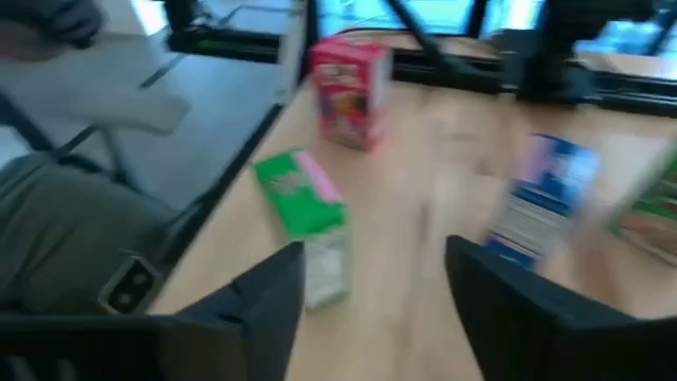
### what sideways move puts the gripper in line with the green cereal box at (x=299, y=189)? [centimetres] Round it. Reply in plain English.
Probably 4 cm left.

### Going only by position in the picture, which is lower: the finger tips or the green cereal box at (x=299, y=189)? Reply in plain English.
In the picture, the finger tips appear lower than the green cereal box at (x=299, y=189).

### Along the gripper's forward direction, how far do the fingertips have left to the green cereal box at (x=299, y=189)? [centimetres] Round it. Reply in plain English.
Still 12 cm.

